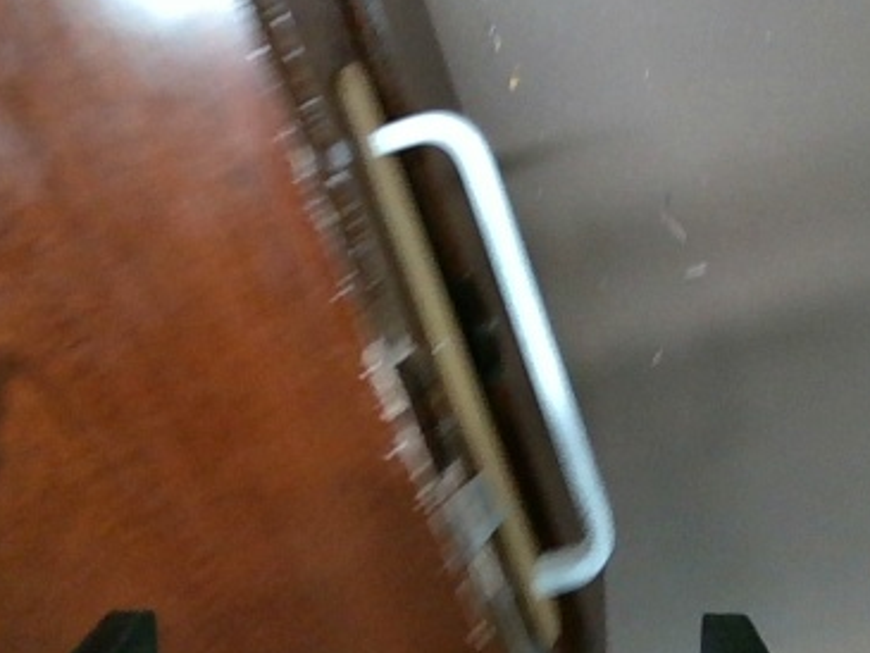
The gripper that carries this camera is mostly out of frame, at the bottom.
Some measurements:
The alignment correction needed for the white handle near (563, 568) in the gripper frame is 3.5 centimetres right and 4.3 centimetres down.
